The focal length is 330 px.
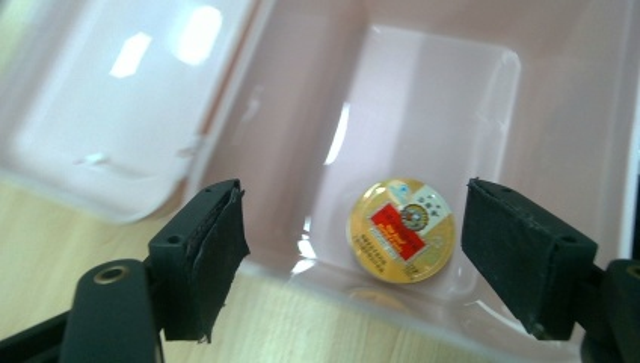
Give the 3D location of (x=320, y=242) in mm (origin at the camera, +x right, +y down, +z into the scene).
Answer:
(0, 47, 252)

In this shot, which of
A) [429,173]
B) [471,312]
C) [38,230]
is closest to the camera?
[471,312]

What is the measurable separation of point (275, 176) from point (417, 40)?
0.555 ft

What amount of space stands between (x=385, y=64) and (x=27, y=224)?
13.82 inches

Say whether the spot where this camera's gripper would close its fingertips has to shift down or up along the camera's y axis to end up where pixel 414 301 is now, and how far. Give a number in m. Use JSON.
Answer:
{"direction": "down", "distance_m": 0.078}

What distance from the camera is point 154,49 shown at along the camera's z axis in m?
0.32

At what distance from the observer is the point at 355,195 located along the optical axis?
0.847ft

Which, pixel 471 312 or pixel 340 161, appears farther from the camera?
pixel 340 161

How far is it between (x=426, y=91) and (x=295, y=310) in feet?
0.66

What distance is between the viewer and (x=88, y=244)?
28.0 centimetres

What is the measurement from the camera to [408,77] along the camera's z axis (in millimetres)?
275

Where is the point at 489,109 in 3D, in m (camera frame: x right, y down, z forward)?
(0.134, -0.057, 0.258)

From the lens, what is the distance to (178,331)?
6.4cm

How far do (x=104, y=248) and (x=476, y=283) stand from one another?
0.30 m

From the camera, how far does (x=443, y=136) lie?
0.26 meters

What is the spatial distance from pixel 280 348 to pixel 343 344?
0.05 m

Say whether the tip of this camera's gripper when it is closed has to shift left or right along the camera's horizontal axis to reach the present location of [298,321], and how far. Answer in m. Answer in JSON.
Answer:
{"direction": "left", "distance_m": 0.026}

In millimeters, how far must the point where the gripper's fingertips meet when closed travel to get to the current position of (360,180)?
149

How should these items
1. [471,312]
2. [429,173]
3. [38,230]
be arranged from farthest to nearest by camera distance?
[38,230], [429,173], [471,312]

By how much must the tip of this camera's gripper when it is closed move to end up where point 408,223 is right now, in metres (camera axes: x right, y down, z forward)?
(0.053, 0.022, 0.119)

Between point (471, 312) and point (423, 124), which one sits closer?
point (471, 312)

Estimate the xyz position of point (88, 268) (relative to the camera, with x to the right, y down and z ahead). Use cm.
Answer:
(-19.5, 7.3, 27.3)

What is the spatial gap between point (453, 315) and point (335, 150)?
149 millimetres

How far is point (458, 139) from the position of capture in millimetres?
257

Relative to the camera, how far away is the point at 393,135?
265 millimetres

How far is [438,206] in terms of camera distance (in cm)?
23.2
